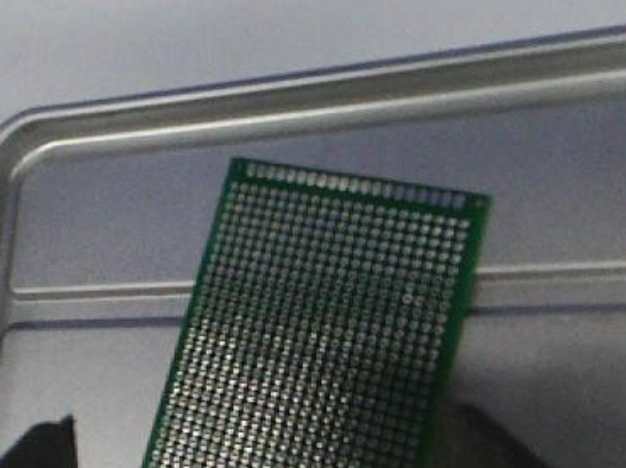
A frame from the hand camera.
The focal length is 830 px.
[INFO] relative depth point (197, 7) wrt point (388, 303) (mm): 29
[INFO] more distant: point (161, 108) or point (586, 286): point (161, 108)
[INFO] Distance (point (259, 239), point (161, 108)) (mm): 39
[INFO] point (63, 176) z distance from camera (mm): 195
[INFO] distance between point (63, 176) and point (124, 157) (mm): 16
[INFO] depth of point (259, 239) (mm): 179
